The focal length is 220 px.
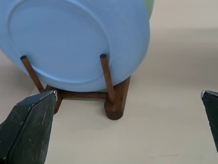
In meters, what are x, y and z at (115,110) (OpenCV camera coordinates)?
(0.008, 0.034, 0.258)

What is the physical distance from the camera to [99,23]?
7.86 inches

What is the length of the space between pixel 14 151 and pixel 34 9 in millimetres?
171

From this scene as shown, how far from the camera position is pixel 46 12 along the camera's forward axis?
0.20 m

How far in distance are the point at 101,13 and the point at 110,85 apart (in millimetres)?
85

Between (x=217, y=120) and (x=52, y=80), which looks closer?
(x=217, y=120)

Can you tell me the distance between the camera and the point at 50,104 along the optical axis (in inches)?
3.71

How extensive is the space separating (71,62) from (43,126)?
16.6 centimetres

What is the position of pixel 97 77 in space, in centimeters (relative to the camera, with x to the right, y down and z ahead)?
(-1.3, -0.6, 25.5)

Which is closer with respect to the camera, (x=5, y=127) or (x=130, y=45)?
(x=5, y=127)

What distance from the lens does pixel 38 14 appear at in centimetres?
20.6

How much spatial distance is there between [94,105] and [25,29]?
12.4 centimetres

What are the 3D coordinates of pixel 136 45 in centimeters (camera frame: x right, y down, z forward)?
(2.8, -3.7, 22.3)

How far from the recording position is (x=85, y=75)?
25.7 centimetres

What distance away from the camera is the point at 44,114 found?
8.5cm

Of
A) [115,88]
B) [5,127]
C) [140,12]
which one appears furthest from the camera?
[115,88]

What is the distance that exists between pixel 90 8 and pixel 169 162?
165 mm

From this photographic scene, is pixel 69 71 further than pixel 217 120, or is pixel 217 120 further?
pixel 69 71

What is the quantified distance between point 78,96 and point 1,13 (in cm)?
13.4

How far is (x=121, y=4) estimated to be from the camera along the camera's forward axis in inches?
7.52

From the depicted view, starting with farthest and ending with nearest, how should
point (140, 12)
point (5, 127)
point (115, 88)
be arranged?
point (115, 88) → point (140, 12) → point (5, 127)

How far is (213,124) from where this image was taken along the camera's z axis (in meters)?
0.09

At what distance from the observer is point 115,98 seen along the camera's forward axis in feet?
0.87
